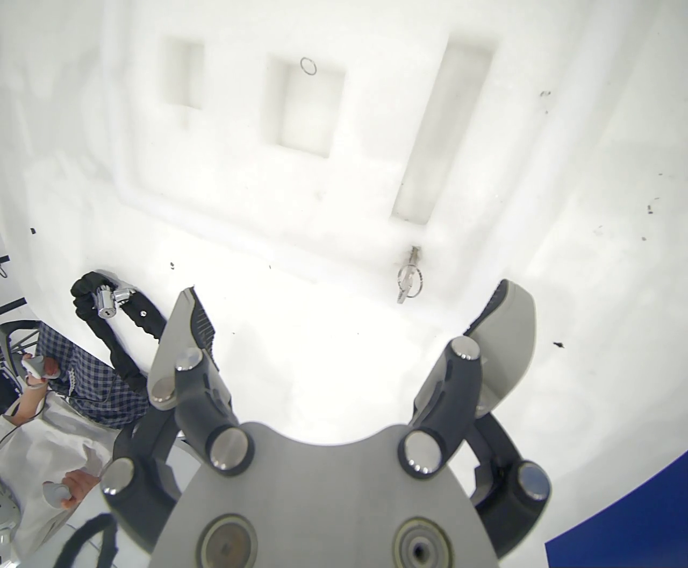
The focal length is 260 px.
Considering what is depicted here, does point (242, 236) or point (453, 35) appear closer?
point (453, 35)

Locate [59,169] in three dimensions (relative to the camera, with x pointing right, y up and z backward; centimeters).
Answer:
(-34.8, 12.9, -29.8)

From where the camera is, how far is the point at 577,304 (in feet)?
0.562

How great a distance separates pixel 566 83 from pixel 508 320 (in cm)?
12.0

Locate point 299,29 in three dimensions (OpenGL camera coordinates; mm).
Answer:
(-20, 136, -137)

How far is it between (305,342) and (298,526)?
23.1 cm

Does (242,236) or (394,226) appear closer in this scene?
(394,226)

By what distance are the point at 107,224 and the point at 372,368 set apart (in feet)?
1.181

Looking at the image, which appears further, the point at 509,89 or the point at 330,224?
the point at 330,224

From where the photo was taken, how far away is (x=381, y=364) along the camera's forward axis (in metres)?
0.253

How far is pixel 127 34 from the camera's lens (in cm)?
16.7

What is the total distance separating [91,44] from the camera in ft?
0.702

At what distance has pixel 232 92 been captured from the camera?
16.4 cm

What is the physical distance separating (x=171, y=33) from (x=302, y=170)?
0.130 meters

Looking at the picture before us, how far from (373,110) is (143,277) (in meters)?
0.339

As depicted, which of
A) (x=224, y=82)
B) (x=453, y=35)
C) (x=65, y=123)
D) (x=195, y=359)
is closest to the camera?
(x=195, y=359)

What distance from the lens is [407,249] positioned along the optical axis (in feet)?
0.550

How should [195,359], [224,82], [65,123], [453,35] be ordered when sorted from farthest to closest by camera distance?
[65,123]
[224,82]
[453,35]
[195,359]

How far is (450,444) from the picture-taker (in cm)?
6.3

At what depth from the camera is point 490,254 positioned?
15.3 cm

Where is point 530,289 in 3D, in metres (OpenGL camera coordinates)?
(0.141, -0.012, -0.179)

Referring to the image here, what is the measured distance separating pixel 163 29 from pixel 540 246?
29.6 cm

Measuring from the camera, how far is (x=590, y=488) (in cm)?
22.7
